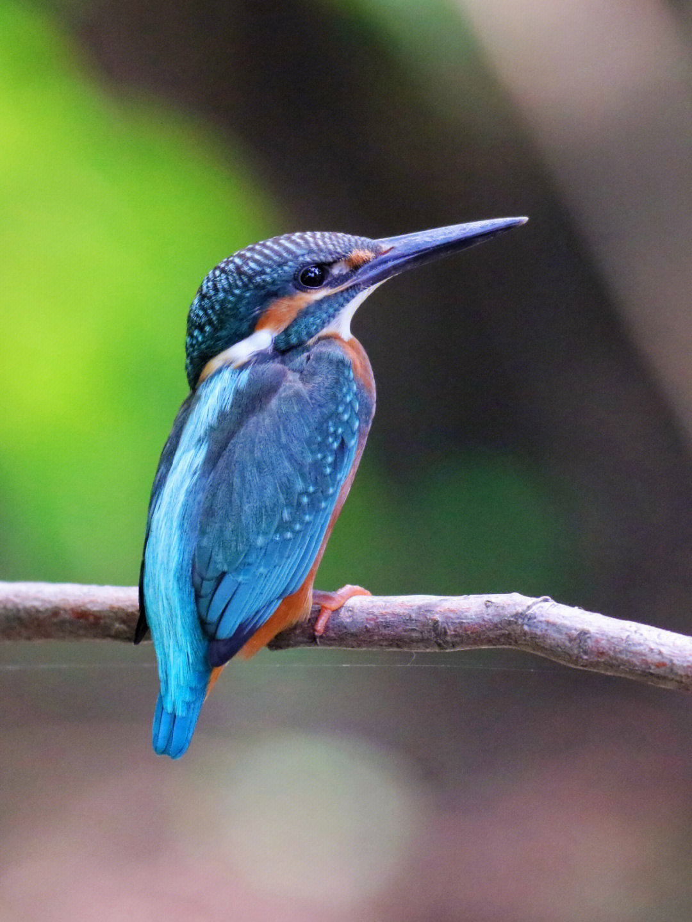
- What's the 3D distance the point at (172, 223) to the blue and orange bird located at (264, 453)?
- About 11.5 centimeters
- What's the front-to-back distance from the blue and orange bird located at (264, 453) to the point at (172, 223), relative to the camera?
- About 8.8 centimeters
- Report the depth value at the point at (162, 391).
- About 39.1 centimeters
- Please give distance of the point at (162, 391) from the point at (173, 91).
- About 9.8 centimeters
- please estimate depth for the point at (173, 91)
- About 42.1 centimeters
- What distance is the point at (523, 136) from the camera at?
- About 44.1 centimeters
